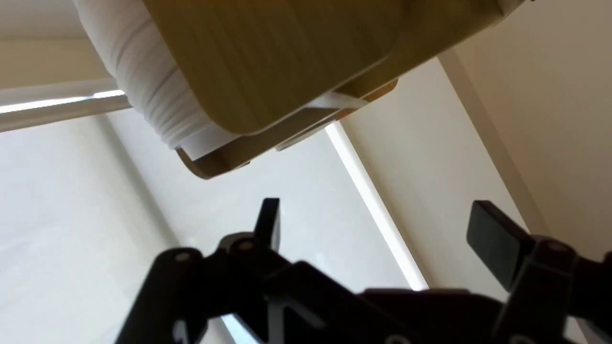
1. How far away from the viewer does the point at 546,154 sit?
129.8 cm
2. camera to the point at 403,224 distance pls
136.2 cm
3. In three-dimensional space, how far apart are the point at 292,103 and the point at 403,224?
130.0 cm
